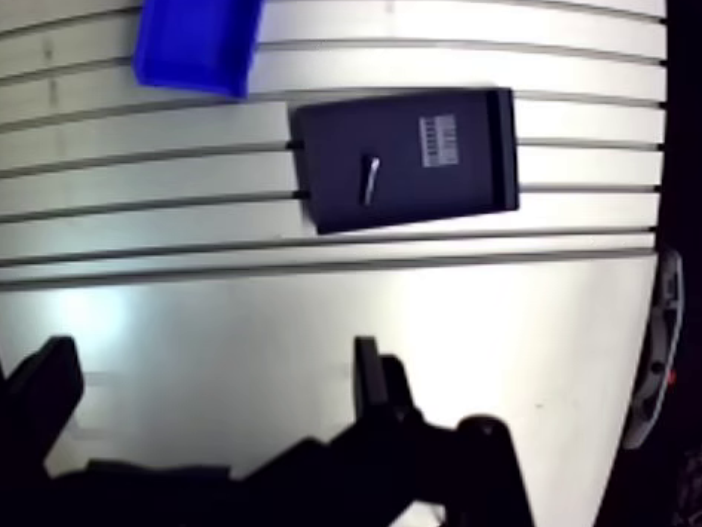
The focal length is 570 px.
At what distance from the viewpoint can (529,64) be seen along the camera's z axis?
0.55 m

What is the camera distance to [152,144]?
534 mm

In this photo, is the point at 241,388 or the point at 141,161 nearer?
the point at 141,161

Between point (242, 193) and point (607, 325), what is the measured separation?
1.486 feet

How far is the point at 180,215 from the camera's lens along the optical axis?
561mm

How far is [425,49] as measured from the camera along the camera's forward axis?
53.3 centimetres

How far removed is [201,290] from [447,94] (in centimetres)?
32.0

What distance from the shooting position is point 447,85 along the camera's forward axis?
546 millimetres

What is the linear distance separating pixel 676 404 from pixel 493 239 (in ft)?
5.98

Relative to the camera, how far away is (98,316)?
574 millimetres

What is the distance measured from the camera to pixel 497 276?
1.993ft

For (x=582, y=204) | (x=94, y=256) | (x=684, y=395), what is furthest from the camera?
(x=684, y=395)

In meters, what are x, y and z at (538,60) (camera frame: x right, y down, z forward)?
(0.197, -0.213, 0.546)

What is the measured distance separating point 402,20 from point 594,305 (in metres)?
0.39

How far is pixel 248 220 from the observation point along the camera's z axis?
571 mm

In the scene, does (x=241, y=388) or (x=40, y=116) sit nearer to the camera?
(x=40, y=116)

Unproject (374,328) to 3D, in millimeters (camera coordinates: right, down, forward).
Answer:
(26, 70, 612)

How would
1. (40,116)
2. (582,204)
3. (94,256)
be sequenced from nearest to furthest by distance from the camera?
(40,116)
(94,256)
(582,204)

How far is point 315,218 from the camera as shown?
550 millimetres

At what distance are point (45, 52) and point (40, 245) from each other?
0.683 feet

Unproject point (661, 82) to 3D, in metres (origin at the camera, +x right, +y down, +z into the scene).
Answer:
(0.362, -0.211, 0.567)

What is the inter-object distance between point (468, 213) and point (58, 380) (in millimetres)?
482

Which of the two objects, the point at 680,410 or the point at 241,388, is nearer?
the point at 241,388
